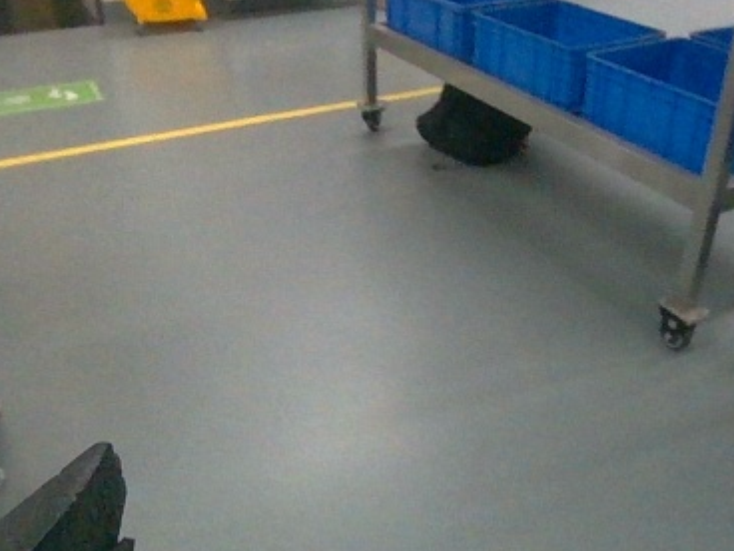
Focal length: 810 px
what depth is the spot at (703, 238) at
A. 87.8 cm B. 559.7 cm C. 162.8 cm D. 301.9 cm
C.
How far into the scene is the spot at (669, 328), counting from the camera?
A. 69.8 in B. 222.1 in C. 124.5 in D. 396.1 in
A.
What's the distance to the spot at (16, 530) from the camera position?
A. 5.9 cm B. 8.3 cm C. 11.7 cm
B.
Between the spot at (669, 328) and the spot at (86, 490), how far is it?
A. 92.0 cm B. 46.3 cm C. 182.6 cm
C.
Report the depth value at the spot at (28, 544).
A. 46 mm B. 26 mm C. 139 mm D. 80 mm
D.
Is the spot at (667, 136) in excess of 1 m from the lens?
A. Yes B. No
A.
